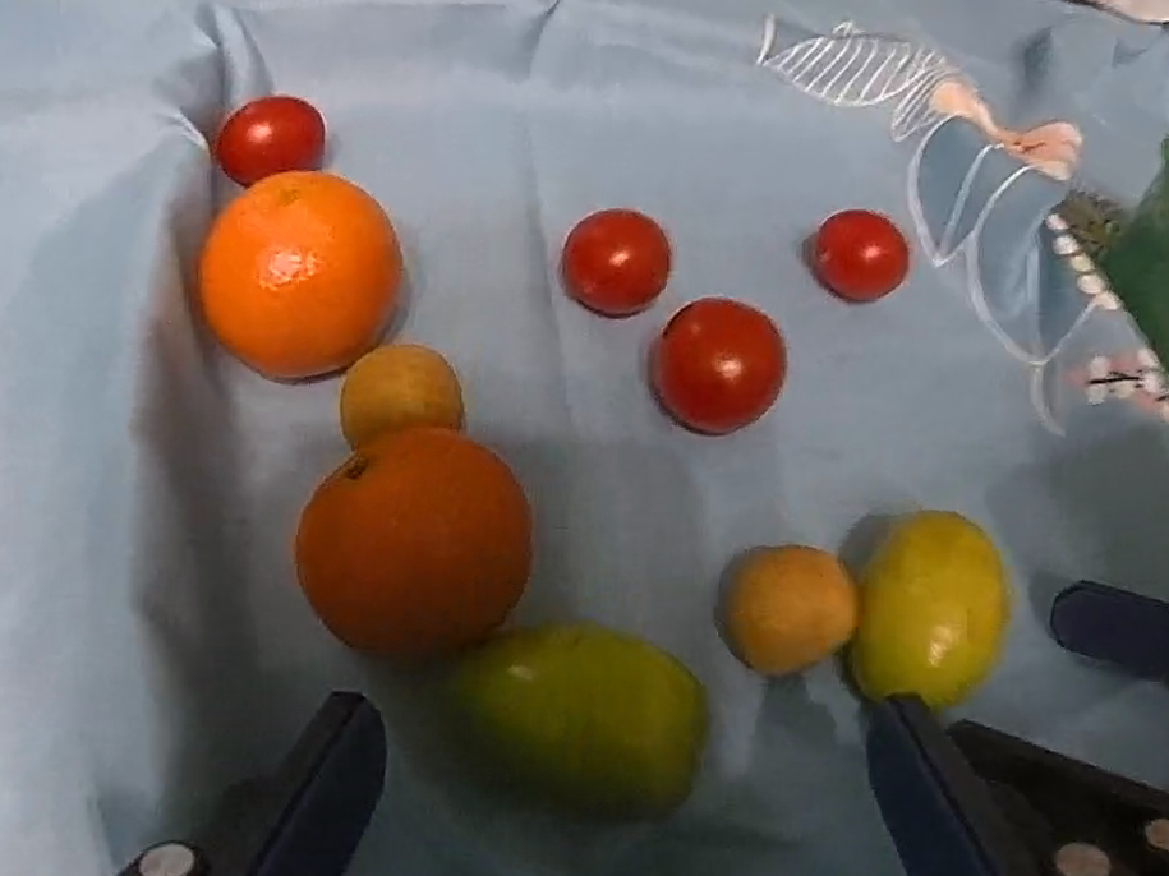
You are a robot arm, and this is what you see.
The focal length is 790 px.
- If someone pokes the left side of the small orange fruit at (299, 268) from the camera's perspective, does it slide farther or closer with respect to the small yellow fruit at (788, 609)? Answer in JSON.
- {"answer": "closer"}
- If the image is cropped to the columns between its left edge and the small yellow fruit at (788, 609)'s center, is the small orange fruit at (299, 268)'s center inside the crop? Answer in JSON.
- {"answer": "yes"}
